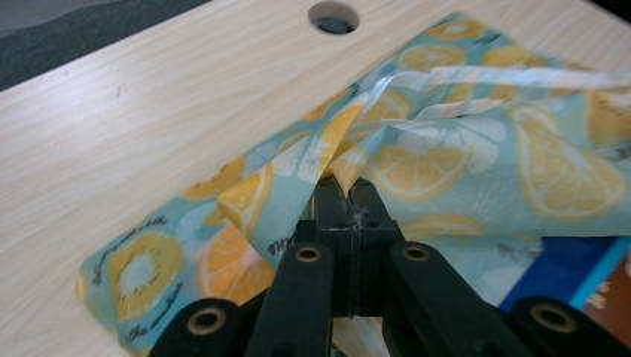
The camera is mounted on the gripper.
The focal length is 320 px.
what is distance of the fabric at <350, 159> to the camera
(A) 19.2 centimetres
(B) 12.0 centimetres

B

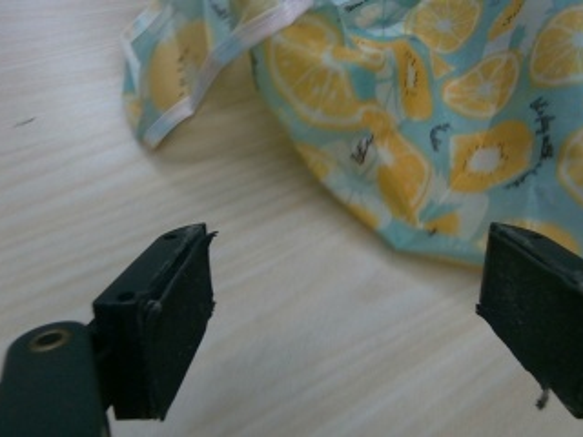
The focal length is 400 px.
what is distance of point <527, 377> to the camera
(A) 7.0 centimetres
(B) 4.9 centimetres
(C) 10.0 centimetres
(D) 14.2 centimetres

D

